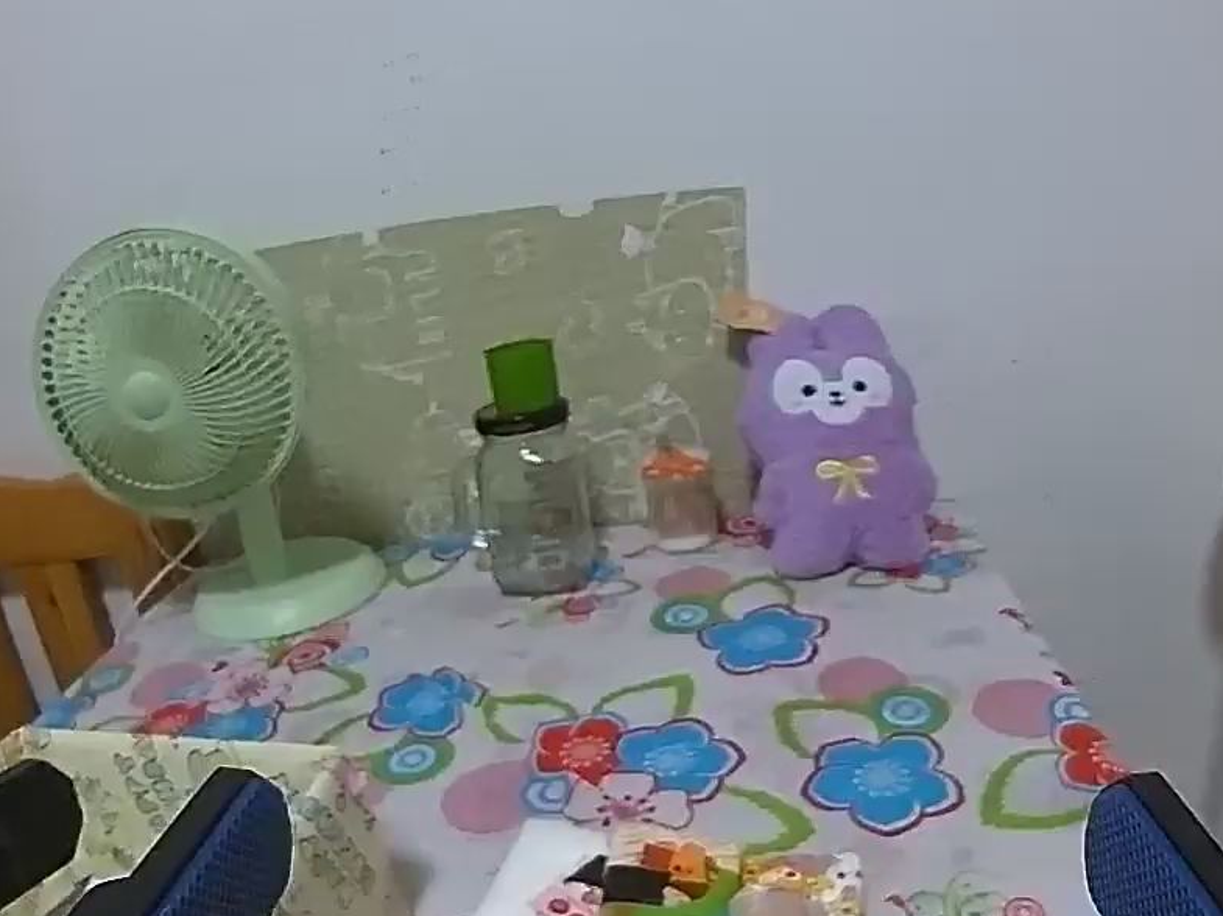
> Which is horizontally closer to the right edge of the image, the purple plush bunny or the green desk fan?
the purple plush bunny
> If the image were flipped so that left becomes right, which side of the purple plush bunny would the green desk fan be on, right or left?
right
